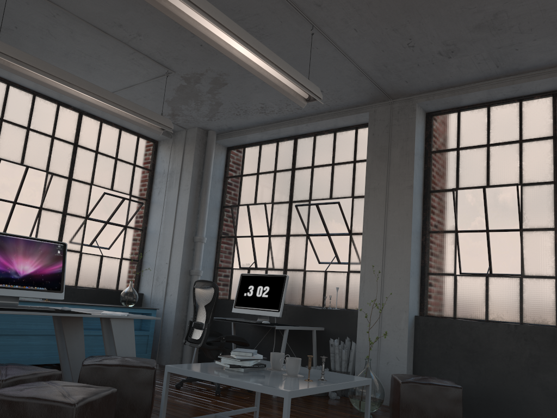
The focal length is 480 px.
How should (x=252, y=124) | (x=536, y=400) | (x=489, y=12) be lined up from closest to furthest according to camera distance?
(x=489, y=12)
(x=536, y=400)
(x=252, y=124)

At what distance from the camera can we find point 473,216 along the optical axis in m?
4.91

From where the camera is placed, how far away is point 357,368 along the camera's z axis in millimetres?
5061

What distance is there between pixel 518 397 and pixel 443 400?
1133mm

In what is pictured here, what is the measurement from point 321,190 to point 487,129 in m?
2.05

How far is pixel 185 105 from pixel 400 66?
8.93 ft

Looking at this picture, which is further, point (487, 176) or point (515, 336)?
point (487, 176)

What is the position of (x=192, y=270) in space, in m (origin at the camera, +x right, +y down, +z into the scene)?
(-1.16, 0.65, 6.51)

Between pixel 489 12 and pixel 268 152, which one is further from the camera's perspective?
pixel 268 152

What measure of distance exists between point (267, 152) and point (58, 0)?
11.0 ft

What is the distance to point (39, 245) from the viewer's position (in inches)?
153

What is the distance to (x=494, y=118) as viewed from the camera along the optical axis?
5028 millimetres

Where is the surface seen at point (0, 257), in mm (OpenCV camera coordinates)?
(-2084, 260, 3619)

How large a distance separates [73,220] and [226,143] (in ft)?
7.74

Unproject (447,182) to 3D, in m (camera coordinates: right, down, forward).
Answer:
(1.82, -0.43, 5.19)

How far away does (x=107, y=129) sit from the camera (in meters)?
6.60

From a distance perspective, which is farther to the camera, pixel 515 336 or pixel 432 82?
pixel 432 82

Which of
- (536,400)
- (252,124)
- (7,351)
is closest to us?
(536,400)

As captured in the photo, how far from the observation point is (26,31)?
15.2 feet

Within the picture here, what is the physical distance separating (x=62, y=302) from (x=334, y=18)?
13.1 feet

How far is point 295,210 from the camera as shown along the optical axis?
6.33m

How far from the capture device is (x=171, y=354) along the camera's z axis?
20.5ft

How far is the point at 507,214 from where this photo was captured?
4725 mm
